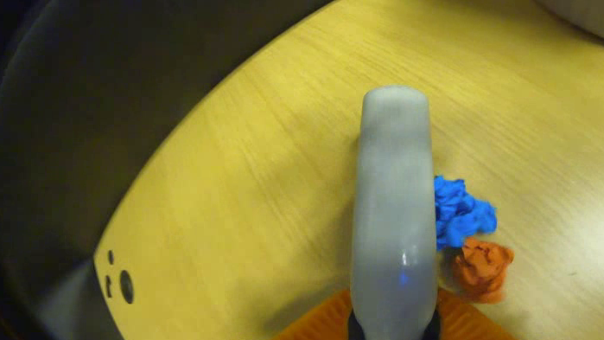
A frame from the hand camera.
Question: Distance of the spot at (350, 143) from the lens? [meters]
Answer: 0.182m

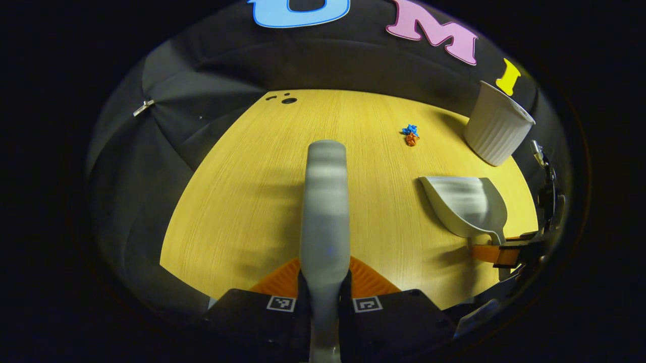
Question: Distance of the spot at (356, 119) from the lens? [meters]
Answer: 0.395m

